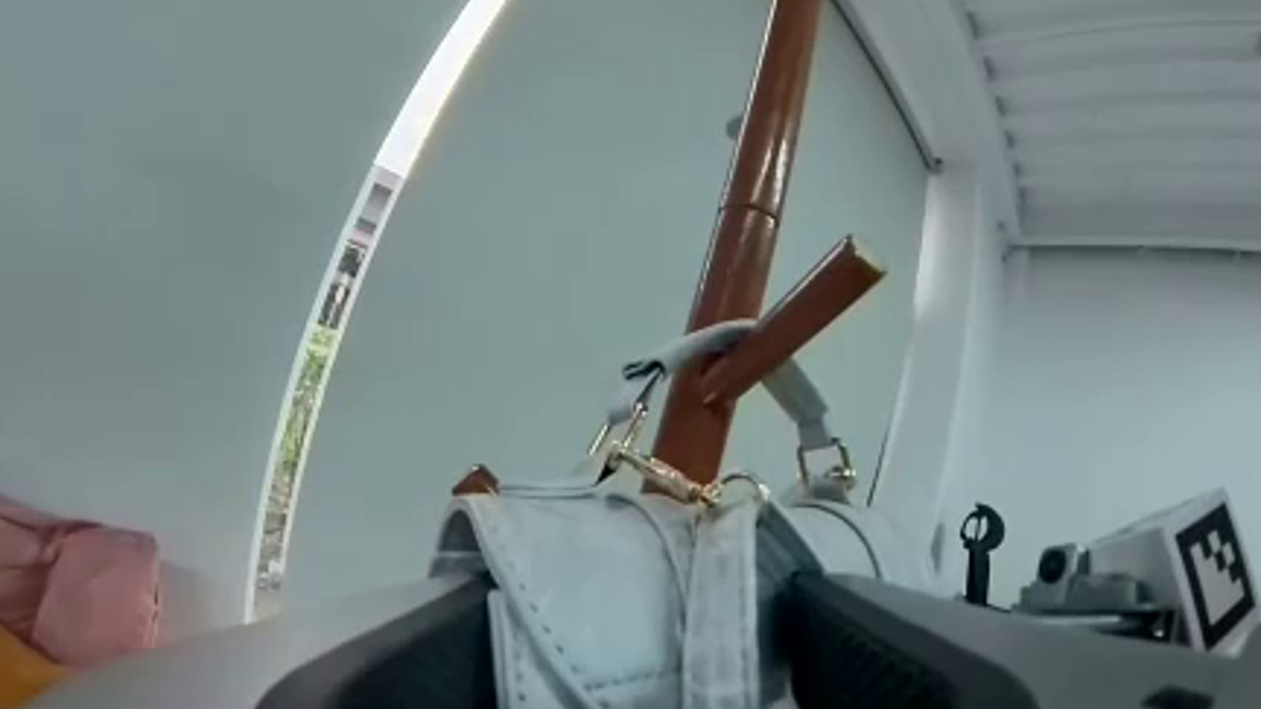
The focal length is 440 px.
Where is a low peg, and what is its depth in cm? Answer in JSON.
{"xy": [783, 313], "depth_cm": 13.0}
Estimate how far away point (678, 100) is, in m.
0.75
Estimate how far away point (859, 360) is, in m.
1.31
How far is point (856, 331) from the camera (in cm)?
128.2
